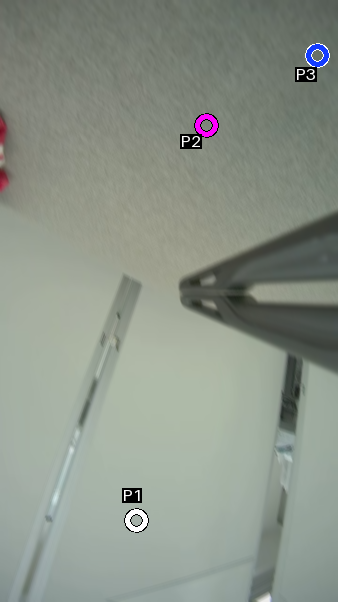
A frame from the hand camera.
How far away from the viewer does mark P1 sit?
76.1 cm

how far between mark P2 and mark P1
106.1 cm

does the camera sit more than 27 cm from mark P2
no

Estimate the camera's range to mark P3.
10.8 cm

